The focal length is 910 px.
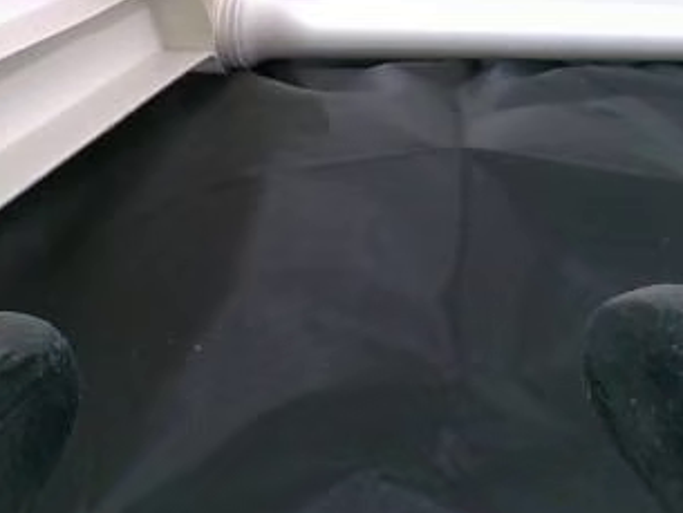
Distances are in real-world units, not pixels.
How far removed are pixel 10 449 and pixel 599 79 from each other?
1.469 feet

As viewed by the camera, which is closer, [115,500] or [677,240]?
[115,500]

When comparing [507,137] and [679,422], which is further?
[507,137]

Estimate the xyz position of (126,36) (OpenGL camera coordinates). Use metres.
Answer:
(-0.123, 0.125, -0.503)

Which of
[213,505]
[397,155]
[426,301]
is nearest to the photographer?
[213,505]

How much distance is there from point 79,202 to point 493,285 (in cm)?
18.3

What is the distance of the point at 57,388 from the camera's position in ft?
0.303

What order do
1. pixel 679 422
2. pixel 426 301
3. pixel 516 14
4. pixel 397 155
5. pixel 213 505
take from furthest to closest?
pixel 516 14 > pixel 397 155 > pixel 426 301 > pixel 213 505 > pixel 679 422

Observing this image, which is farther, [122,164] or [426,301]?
[122,164]

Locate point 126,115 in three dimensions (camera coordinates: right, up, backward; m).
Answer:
(-0.110, 0.072, -0.450)

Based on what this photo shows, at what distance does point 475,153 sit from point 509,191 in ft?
0.109

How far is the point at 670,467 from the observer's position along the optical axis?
0.296 ft

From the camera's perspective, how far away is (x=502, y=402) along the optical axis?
0.854ft

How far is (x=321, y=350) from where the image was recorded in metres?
0.281

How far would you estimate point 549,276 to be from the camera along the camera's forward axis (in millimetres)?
308

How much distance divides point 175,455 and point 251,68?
1.308 ft

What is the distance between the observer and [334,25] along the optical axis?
23.75 inches

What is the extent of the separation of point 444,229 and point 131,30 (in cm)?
26.5

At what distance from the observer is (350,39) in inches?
23.37

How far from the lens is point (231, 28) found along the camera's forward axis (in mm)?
584

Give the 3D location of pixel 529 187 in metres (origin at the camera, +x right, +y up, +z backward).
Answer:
(0.071, 0.027, -0.356)

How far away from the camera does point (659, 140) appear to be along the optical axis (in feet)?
1.324

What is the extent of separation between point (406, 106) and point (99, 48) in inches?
6.55
